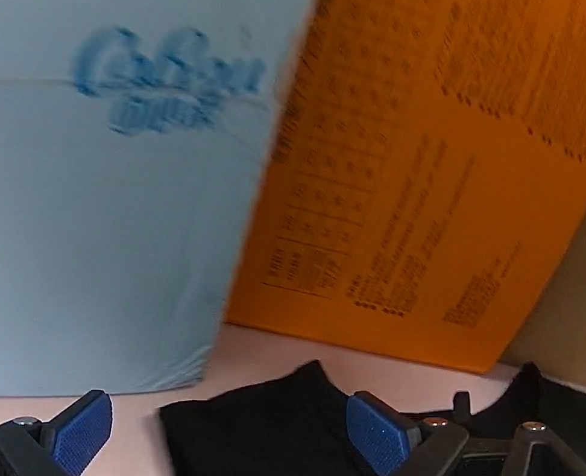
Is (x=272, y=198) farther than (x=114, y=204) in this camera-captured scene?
Yes

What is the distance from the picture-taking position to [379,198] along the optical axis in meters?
0.21

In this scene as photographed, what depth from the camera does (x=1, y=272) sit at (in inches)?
4.70

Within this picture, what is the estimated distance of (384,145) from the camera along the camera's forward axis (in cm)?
19.4

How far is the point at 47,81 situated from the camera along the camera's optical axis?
96 millimetres

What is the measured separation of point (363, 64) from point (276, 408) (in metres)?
0.15

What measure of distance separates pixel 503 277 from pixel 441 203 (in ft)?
0.21

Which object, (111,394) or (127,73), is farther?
(111,394)

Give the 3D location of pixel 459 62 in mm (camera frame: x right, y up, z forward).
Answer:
(73, 76, 173)

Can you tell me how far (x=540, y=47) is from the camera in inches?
6.60

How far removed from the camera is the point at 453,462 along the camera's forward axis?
0.255 feet

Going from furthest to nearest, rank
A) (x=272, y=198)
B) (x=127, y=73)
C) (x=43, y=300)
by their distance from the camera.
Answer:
(x=272, y=198) > (x=43, y=300) > (x=127, y=73)

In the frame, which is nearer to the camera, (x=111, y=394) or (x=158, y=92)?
(x=158, y=92)

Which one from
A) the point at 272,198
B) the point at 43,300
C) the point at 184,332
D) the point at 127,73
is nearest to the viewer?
the point at 127,73

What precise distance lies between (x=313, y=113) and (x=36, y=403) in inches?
6.71

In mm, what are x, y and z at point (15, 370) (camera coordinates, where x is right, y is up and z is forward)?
(-106, -49, 144)

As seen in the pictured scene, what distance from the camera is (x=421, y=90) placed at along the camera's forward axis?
0.18 m

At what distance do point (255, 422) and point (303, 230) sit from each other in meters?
0.09

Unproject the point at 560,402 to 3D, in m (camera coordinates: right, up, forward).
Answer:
(0.188, -0.103, 0.253)

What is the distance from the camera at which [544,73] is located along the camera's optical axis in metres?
0.17

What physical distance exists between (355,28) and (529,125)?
9.3 centimetres

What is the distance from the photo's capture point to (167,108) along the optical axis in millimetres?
114

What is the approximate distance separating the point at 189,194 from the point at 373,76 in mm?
96
